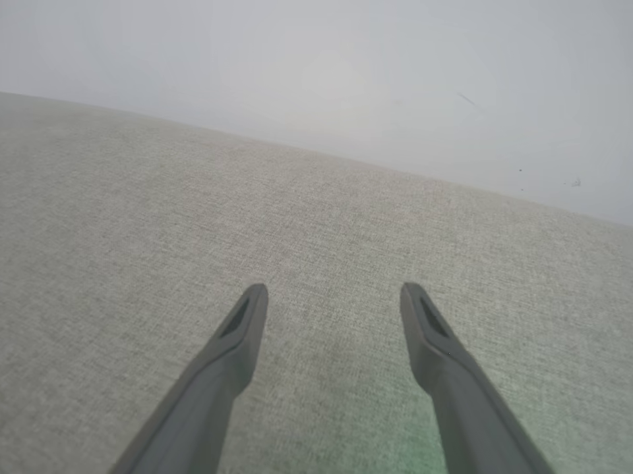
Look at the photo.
Does the gap between the lens and point (122, 153) exceed 40 cm? (yes/no) no
Can you tell me which is farther away, point (264, 205) or point (291, 435)? Point (264, 205) sits farther back.
I need the actual distance from point (264, 205) to point (291, 435), not the on-screen one. Answer in cm. Somewhere around 12.8 cm.
Check whether point (248, 442) lies at a greater depth than point (313, 309). (yes/no) no
